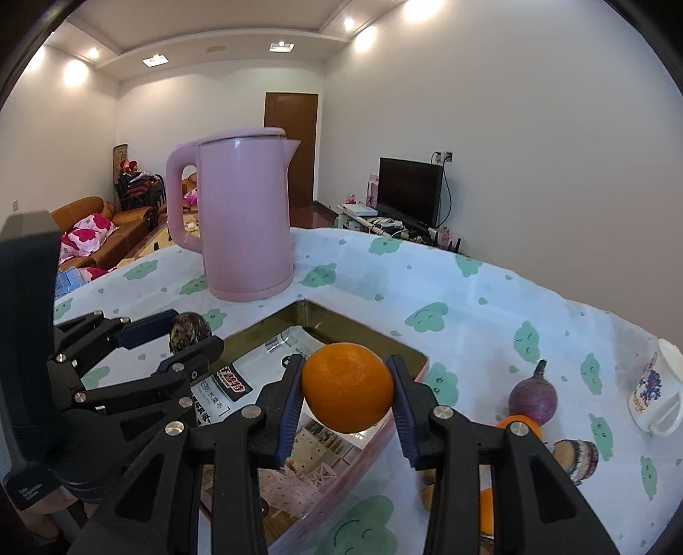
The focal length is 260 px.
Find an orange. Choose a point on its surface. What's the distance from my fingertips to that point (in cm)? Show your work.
Where the fingertips would meet: pixel (347, 366), depth ≈ 12.9 cm
Orange: pixel (347, 384), depth ≈ 9.4 cm
Ahead = object depth - fingertip depth = 9.4 - 12.9 = -3.5 cm
Right of the fingertips ≈ 0.0 cm
Down from the fingertips ≈ -0.3 cm
Distance = √(ahead² + right² + down²) = √((-3.5)² + 0.0² + (-0.3)²) = 3.5 cm
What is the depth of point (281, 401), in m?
0.085
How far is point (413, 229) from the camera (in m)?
1.739
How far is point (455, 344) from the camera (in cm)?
28.8
